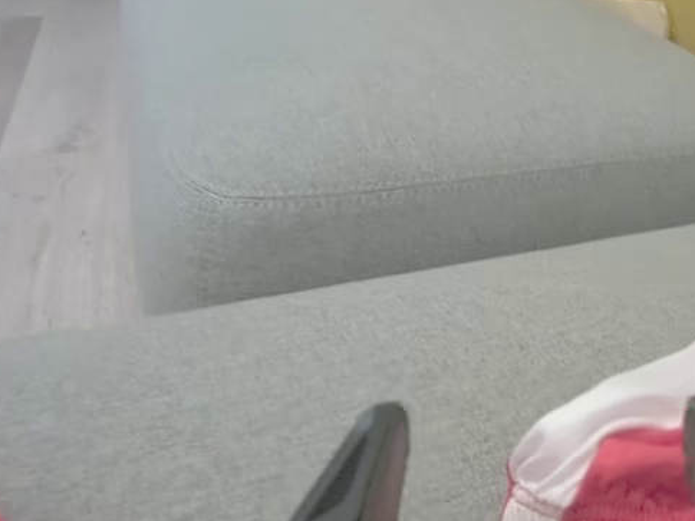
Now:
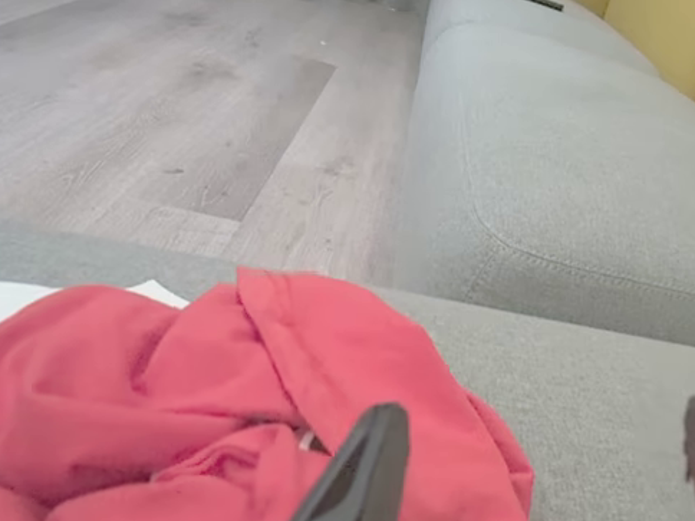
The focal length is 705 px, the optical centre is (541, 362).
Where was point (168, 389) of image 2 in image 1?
out of view
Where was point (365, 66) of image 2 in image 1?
[80, 6]
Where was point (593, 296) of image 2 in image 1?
[361, 223]
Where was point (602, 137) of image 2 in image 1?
[330, 8]
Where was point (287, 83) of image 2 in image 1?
out of view
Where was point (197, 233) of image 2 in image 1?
out of view
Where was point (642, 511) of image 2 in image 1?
out of view
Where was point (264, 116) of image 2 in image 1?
out of view
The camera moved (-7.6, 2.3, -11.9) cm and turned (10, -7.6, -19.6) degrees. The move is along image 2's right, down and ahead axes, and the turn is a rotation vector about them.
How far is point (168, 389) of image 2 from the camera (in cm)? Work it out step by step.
In image 1: out of view, so can't triangulate
Estimated depth ≈ 19.0 cm
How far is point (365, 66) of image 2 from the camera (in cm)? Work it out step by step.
In image 1: (80, 6)
Lens distortion: too large to triangulate
Estimated depth ≈ 222.8 cm
